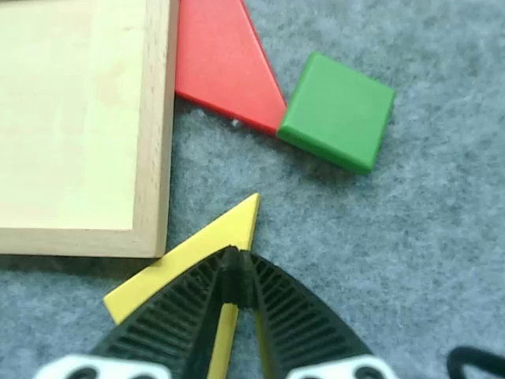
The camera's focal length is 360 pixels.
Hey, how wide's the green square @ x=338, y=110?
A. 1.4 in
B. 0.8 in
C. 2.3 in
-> A.
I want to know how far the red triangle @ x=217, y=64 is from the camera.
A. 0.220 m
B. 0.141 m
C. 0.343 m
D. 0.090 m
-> B.
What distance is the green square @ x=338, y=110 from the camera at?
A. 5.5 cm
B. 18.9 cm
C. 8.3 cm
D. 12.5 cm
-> D.
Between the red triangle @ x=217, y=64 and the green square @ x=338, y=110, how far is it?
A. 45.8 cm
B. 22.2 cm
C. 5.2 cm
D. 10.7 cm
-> C.
